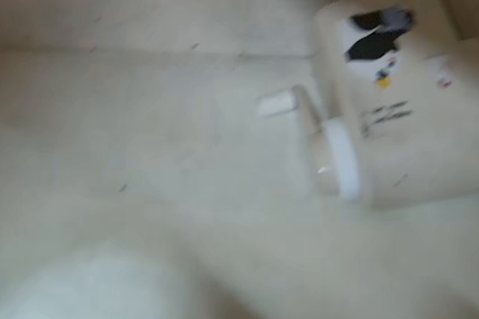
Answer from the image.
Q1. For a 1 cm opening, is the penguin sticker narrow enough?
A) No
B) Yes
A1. A

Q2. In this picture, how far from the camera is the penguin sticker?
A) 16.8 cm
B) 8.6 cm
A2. A

